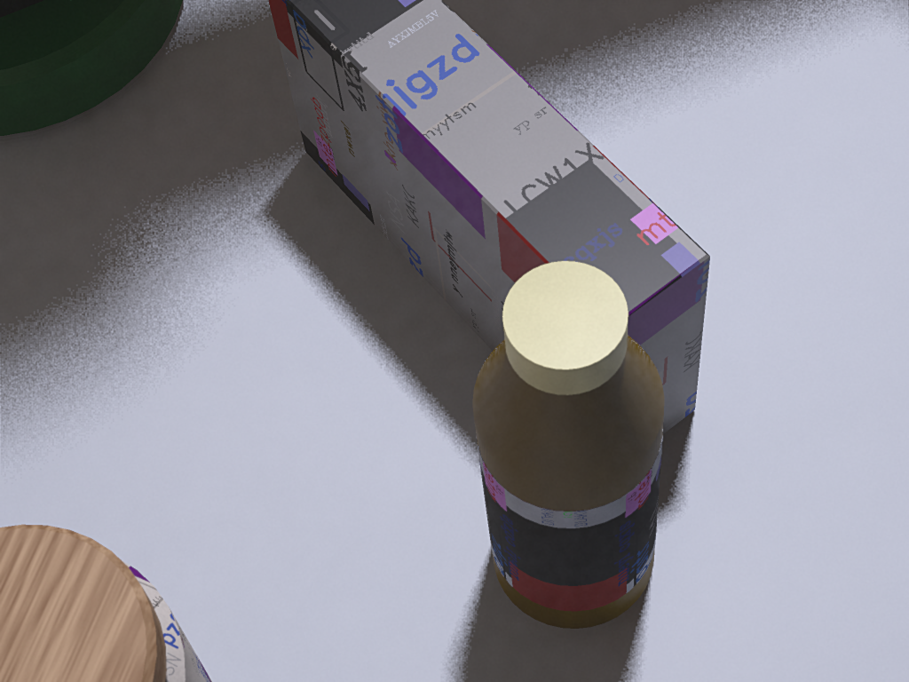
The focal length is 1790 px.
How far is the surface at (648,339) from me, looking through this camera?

51.0 centimeters.

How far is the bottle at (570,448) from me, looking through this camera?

44.8 centimeters.

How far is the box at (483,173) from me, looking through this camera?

51.5 centimeters.

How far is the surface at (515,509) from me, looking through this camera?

48.0 centimeters.

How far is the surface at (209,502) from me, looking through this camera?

57.5 centimeters.

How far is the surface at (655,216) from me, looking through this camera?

50.3 centimeters.

